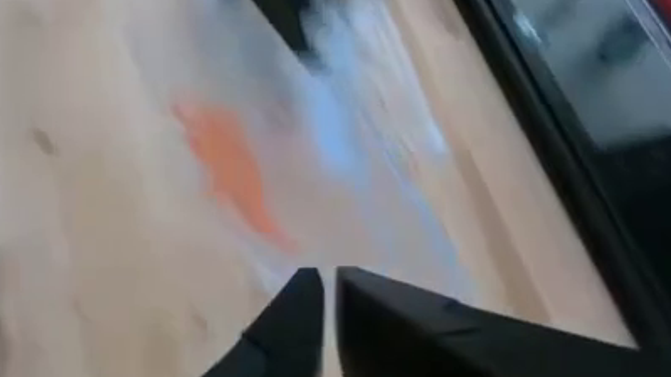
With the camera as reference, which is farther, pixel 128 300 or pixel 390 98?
pixel 390 98

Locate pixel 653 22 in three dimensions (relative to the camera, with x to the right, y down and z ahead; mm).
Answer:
(665, -350, 1226)

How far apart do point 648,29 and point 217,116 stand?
46.83 inches

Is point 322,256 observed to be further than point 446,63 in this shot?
No

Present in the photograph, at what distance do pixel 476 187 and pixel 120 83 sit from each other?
0.237 m

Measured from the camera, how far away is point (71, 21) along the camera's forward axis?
1.070 feet

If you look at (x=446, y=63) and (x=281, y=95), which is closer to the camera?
(x=281, y=95)

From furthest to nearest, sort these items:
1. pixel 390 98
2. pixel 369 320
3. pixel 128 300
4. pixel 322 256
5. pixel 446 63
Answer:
pixel 446 63
pixel 390 98
pixel 322 256
pixel 128 300
pixel 369 320

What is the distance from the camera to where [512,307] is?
33.4cm

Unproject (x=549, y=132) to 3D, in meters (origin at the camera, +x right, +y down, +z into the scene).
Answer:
(0.146, -0.039, 0.395)

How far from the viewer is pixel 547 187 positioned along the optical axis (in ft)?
1.283

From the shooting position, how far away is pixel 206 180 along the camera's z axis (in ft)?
1.001

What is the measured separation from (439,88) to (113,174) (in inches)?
9.28

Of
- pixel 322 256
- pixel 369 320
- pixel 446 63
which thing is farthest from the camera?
pixel 446 63

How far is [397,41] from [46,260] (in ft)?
0.933

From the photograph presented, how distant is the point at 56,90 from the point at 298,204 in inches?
6.16

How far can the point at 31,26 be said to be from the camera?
1.034 feet

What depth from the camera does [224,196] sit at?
30.5 centimetres

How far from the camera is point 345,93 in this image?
0.368 meters

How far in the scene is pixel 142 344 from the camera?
0.831 ft

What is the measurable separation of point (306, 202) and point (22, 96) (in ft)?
0.572

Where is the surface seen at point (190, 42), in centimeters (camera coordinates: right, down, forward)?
(-9.5, -9.5, 34.8)

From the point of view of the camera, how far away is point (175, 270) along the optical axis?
276 mm
